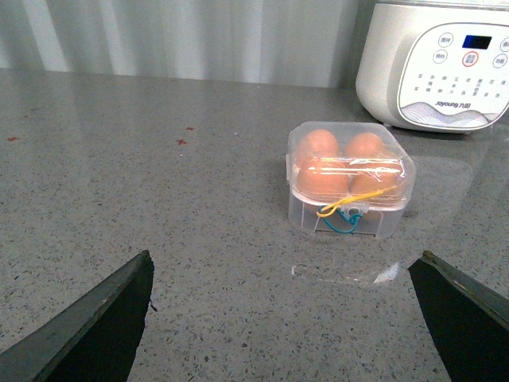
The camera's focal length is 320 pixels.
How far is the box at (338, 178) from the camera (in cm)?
24.9
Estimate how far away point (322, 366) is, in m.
0.17
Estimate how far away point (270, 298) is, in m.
0.21
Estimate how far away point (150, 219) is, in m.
0.28
